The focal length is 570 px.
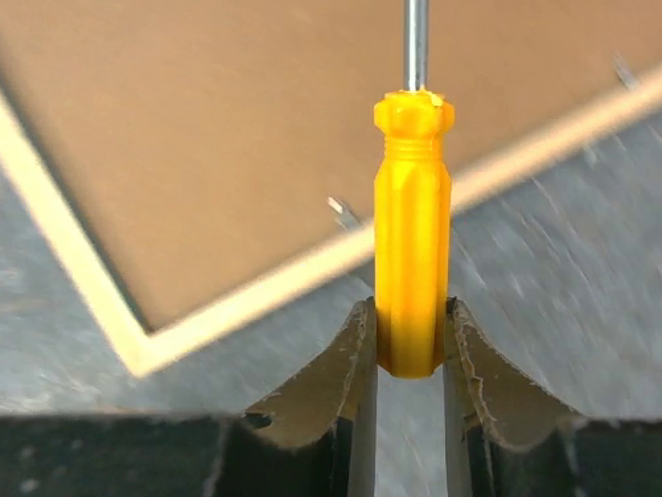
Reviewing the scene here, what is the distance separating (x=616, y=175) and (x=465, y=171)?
0.097 metres

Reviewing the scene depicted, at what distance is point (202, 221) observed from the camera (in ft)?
0.976

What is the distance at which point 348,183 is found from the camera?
0.985 feet

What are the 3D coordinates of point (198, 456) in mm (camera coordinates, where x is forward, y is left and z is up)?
(34, 7, -12)

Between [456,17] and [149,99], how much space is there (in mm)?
161

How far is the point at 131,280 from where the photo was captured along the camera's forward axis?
0.978ft

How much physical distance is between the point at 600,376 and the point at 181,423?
34.5 centimetres

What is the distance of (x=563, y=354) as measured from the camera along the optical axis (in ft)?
1.063

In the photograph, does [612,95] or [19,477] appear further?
[612,95]

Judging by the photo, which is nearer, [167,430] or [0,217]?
[167,430]

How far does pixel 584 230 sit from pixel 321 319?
0.529 feet

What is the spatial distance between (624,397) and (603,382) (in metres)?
0.018

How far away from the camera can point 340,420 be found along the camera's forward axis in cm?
7.4

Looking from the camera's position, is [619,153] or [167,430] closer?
[167,430]

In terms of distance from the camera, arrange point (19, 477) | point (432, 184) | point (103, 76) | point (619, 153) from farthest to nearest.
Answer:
point (619, 153) → point (103, 76) → point (432, 184) → point (19, 477)

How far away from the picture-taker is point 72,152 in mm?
292

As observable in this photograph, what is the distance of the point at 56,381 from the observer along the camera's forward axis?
30.9cm

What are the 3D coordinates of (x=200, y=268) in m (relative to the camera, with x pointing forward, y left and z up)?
(0.299, 0.064, -0.010)

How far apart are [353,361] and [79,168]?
236mm

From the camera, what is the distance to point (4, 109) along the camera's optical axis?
0.280 meters

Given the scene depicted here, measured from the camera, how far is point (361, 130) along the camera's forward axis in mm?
298

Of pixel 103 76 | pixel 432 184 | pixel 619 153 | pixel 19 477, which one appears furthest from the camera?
pixel 619 153

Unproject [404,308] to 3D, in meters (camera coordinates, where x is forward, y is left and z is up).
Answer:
(0.128, -0.017, -0.014)
